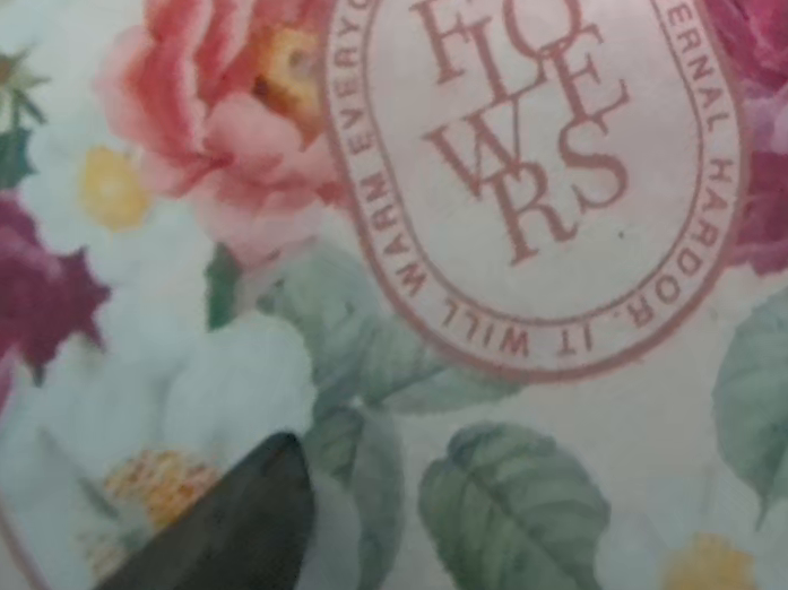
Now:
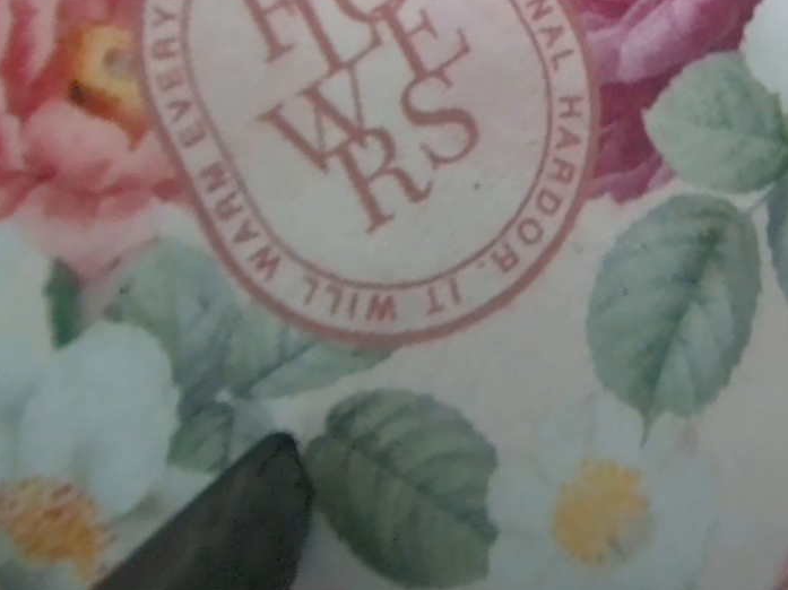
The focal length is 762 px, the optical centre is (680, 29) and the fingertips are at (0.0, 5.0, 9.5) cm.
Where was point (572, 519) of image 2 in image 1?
out of view
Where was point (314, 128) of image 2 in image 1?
[473, 154]
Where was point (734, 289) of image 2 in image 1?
out of view
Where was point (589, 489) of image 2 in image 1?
[698, 565]
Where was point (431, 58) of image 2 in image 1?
[591, 102]
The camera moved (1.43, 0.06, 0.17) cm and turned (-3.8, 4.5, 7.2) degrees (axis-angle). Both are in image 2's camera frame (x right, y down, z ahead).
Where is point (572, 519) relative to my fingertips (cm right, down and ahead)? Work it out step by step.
Match in image 1: out of view, so can't triangulate
Depth by eye ≈ 9.8 cm
Right of the camera ≈ -1.4 cm
Down from the camera ≈ 5.9 cm
From the fingertips = (right, down, depth) - fingertips = (-1.4, 5.9, 9.8) - (0.0, 5.0, 9.5) = (-1.4, 0.9, 0.3) cm
Is that point where the fingertips would close? yes
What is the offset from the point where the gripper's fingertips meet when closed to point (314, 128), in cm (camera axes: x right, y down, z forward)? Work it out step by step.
Match in image 1: (473, 154)
Lens distortion: small
With the camera's turn undone = (473, 154) rotated by (3.8, -4.5, -7.2) degrees = (424, 134)
Disparity in x = 424 - 314 = 110 px
Pixels from centre = 424 - 680 = -256 px
Depth = (focal length * move right - pixels from centre * move ahead) / disparity = (762 * 1.43 - (-256) * 0.17) / 110 = (1089.66 - (-43.52)) / 110 = 1133.18 / 110 = 10.3 cm
Right of the camera = (x - centre x) * depth / focal length = (314 - 680) * 10.3 / 762 = -4.9 cm
Down from the camera = (y - centre y) * depth / focal length = (128 - 29) * 10.3 / 762 = 1.3 cm
From the fingertips = (right, down, depth) - fingertips = (-4.9, 1.3, 10.3) - (0.0, 5.0, 9.5) = (-4.9, -3.7, 0.8) cm
Is that point where the fingertips would close? no
